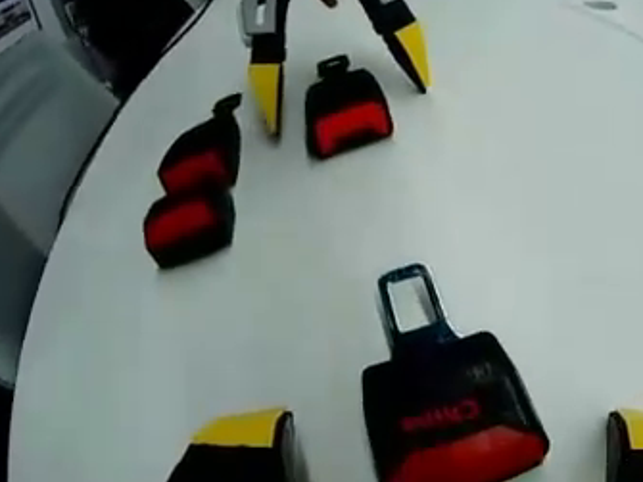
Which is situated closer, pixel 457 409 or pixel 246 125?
pixel 457 409

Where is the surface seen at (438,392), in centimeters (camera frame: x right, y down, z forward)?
(3.0, 4.1, 10.1)

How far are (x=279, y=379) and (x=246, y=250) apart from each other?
81 mm

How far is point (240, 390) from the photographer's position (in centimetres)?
16.2

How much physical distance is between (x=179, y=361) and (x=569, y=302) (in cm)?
17.6

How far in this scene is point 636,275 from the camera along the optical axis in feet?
0.419

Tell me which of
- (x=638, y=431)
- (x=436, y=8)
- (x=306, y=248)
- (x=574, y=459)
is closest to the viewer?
(x=638, y=431)

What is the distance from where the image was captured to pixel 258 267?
207 mm

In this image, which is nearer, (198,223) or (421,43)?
(198,223)

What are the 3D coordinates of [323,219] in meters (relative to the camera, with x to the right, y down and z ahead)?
(0.001, -0.011, 0.214)

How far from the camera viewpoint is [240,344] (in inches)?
7.03

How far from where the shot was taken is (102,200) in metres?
0.344

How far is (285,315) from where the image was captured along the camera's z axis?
181mm

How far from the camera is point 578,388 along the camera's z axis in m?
0.112

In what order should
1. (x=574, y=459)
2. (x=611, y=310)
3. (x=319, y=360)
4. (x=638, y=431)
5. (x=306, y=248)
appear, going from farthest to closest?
(x=306, y=248), (x=319, y=360), (x=611, y=310), (x=574, y=459), (x=638, y=431)

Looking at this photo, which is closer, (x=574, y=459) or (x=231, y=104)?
(x=574, y=459)

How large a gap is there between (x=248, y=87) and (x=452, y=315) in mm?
332

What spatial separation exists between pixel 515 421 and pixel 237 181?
227 mm

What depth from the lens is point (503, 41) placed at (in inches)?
11.99

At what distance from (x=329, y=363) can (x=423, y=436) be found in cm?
6.4

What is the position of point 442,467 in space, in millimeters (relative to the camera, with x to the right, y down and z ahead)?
(28, 60, 92)

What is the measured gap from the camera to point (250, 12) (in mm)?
253

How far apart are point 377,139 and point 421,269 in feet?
0.363
